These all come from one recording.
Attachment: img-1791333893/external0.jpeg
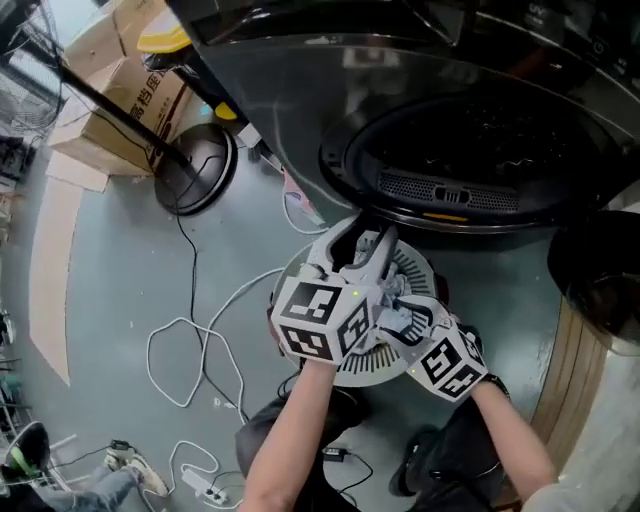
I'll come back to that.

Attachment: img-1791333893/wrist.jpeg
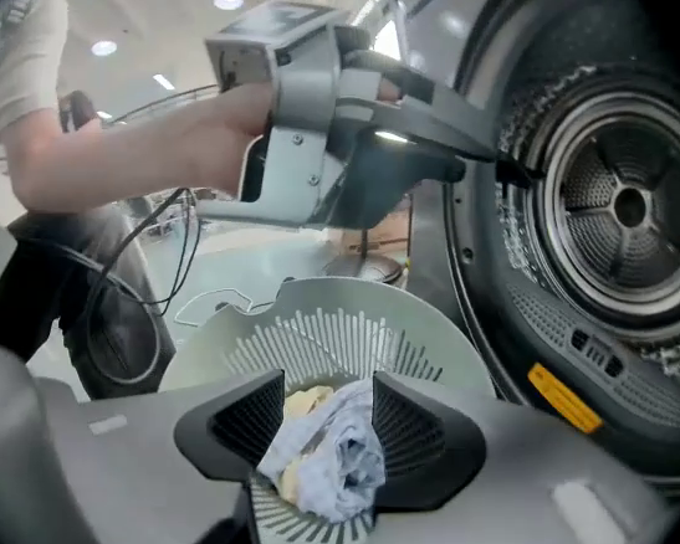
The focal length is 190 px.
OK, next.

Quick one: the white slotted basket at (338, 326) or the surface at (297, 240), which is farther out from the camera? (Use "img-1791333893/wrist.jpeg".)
surface at (297, 240)
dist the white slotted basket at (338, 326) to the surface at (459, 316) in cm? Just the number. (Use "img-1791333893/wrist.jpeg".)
20.2
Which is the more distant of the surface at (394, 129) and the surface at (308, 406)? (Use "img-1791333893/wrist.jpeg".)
surface at (308, 406)
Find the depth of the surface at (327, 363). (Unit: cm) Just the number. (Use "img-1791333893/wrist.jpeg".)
36.8
